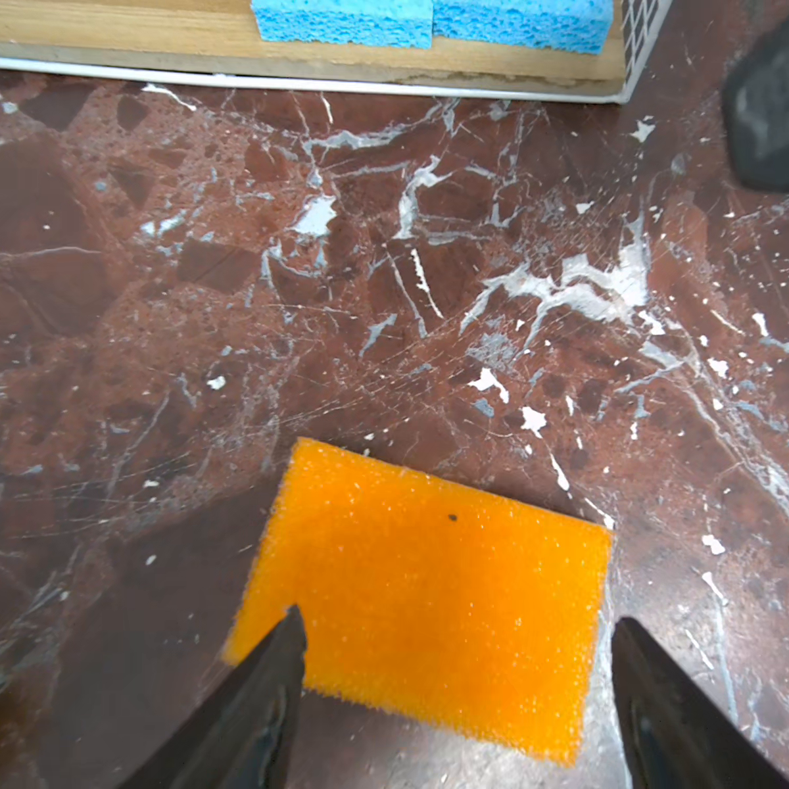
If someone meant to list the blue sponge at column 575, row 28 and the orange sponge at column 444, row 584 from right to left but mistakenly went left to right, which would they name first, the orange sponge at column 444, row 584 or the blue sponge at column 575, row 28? the orange sponge
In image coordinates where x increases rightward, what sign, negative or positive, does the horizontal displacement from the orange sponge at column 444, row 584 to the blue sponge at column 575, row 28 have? positive
